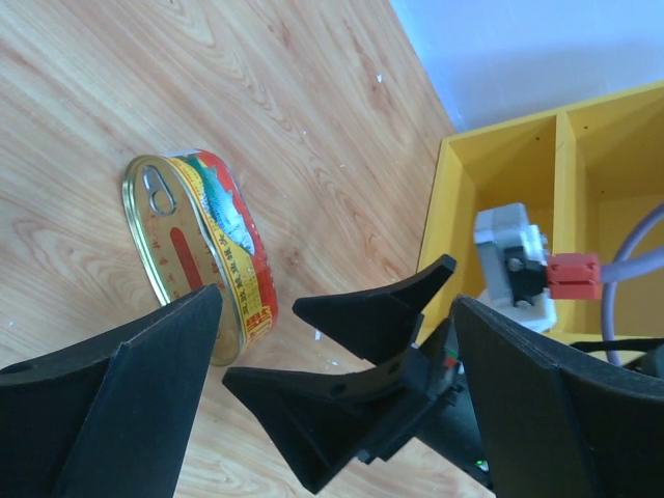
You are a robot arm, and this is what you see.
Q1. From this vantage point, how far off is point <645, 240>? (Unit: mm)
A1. About 624 millimetres.

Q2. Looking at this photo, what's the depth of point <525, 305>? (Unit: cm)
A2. 18.0 centimetres or so.

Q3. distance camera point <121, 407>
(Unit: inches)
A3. It's 3.2 inches away.

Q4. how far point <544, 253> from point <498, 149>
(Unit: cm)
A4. Just about 53.3 centimetres.

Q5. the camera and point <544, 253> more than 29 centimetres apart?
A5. Nope

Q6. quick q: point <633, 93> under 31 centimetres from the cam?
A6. Nope

